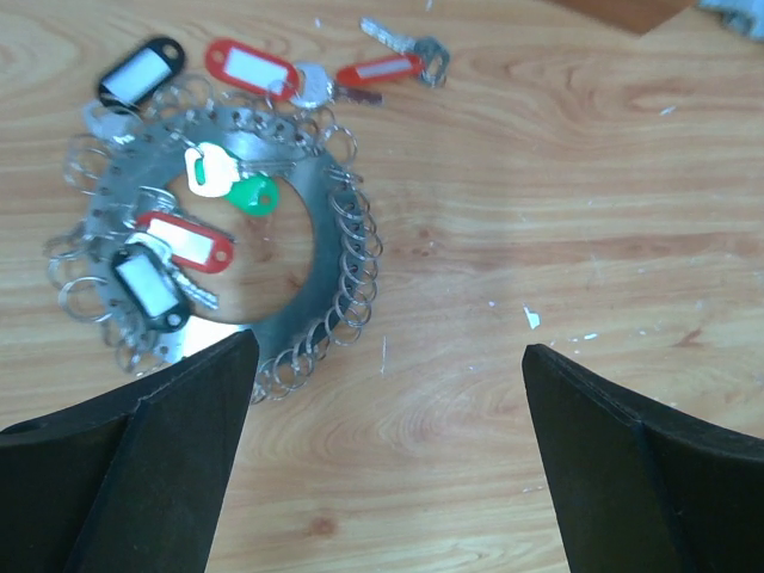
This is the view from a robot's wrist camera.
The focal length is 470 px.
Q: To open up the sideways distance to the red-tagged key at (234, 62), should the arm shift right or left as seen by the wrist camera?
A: Right.
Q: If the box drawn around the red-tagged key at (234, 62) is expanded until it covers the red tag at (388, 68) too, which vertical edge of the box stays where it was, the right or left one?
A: Left.
